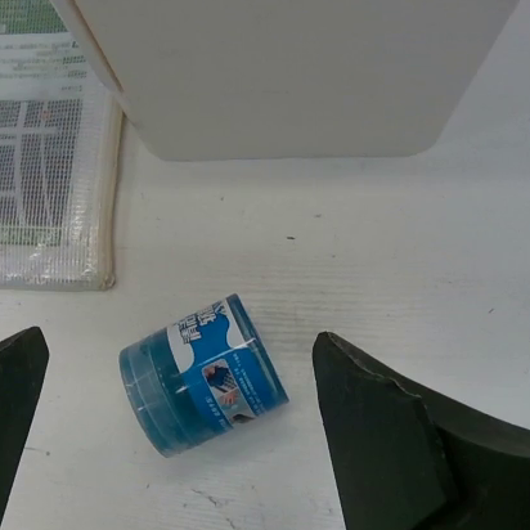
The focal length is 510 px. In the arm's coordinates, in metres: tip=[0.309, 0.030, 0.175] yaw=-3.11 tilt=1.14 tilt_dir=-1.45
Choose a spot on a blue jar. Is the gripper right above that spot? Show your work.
Blue jar: pixel (201, 377)
Where the gripper would land: (222, 370)
Error right in the picture: about -0.010 m
Error up in the picture: about -0.004 m
Picture right, in the arm's axes = (cos(yaw), sin(yaw)) = (cos(-3.11), sin(-3.11)) = (-1.000, -0.032)
Picture up, in the arm's axes = (-sin(yaw), cos(yaw)) = (0.032, -1.000)
Move = error right * picture right + error up * picture up = -0.010 * (-1.000, -0.032) + (-0.004) * (0.032, -1.000) = (0.010, 0.004) m
Target = tip + move = (0.309, 0.030) + (0.010, 0.004) = (0.319, 0.034) m
Length of the move = sqrt(0.010^2 + 0.004^2) = 0.011 m
Lined up (within 0.02 m)? 0.011 < 0.02, so yes
